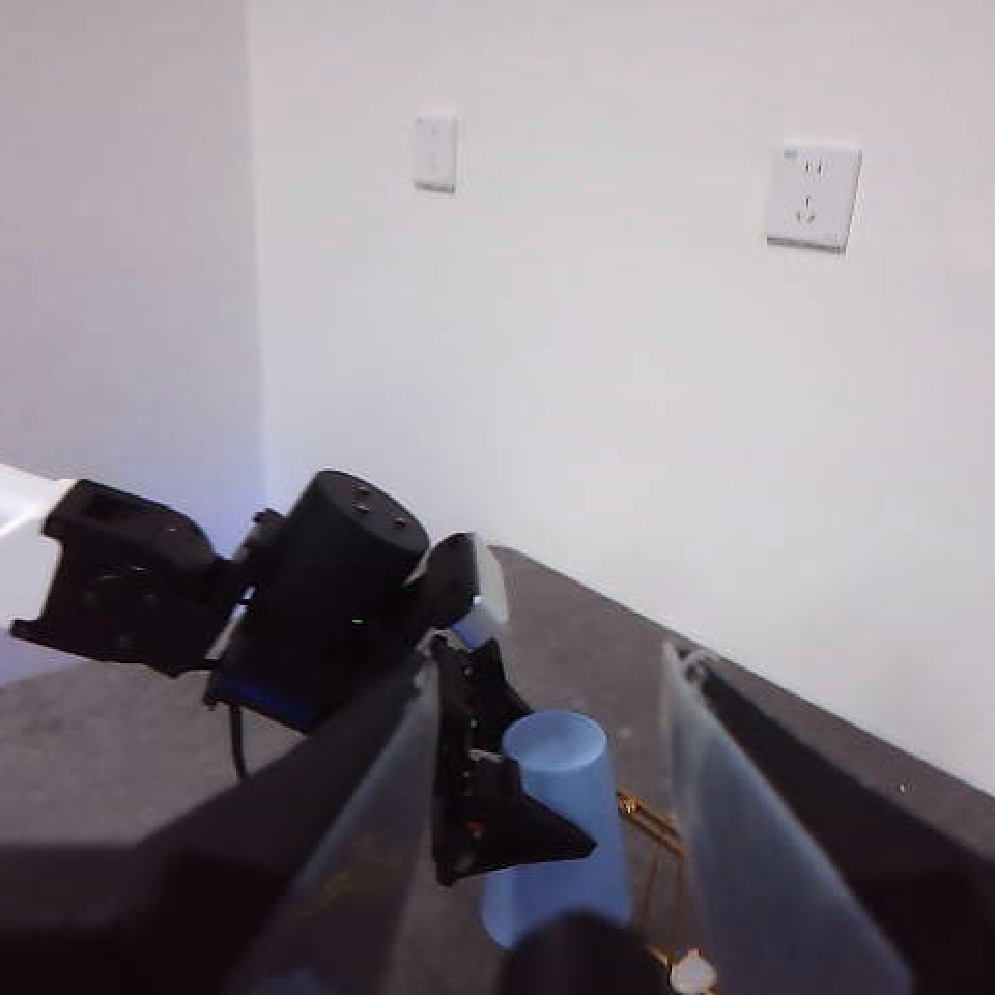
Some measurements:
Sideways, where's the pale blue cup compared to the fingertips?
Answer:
left by 3 millimetres
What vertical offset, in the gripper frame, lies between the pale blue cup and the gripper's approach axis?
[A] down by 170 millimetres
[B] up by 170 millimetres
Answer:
A
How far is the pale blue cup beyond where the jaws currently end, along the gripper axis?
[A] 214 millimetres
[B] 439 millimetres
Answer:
A
